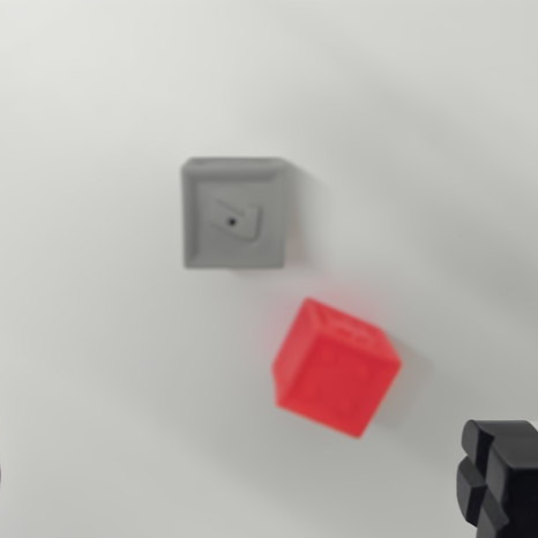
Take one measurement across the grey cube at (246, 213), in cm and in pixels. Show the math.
True size ≈ 5.3 cm
Edges: (184, 213), (284, 213)
Size in the image = 284 − 184 = 100 px
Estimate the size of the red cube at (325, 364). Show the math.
True size ≈ 6.9 cm
Edges: (282, 346), (386, 391)
Size in the image = √((386 − 282)² + (391 − 346)²) = 113 px
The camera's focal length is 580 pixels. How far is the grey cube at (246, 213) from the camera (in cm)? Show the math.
Depth = focal length × true size / size in the image = 580 × 5.3 / 100 = 30.7 cm
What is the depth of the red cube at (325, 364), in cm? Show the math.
Depth = focal length × true size / size in the image = 580 × 6.9 / 113 = 35.4 cm
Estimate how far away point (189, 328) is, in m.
0.379
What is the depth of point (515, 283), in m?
0.373
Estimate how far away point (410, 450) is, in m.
0.405
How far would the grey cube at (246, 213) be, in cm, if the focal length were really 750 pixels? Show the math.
Depth = focal length × true size / size in the image = 750 × 5.3 / 100 = 39.8 cm
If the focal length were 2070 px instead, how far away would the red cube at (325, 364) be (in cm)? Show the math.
Depth = focal length × true size / size in the image = 2070 × 6.9 / 113 = 126.4 cm
